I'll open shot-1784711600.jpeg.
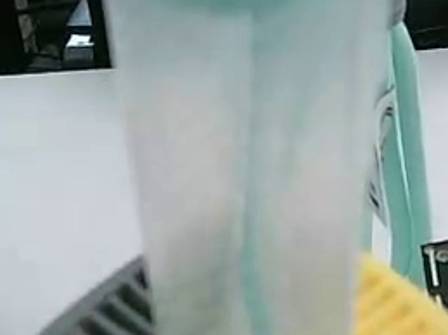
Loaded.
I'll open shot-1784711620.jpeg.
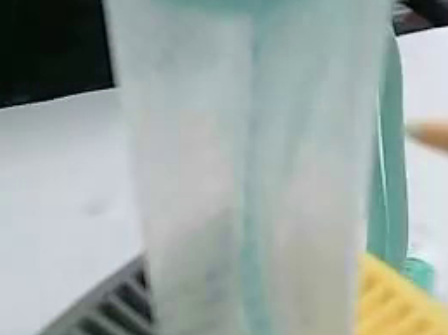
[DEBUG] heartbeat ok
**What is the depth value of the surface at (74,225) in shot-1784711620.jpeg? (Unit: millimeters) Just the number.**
438

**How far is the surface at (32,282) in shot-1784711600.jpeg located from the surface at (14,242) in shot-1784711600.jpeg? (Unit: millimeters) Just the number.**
30

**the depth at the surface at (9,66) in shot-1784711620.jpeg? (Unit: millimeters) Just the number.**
669

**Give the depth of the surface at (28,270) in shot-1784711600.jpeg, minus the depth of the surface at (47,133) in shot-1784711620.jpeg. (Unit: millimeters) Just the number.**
-119

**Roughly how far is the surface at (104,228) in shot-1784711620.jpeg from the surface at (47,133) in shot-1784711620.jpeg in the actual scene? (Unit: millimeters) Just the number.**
106

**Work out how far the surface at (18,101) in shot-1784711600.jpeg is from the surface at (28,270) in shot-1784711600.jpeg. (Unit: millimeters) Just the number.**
151

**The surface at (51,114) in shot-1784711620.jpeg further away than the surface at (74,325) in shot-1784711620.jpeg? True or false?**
true

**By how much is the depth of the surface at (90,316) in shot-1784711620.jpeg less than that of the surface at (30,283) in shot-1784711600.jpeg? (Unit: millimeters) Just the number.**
247

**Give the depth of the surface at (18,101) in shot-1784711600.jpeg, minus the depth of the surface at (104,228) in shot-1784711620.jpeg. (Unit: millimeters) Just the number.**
73

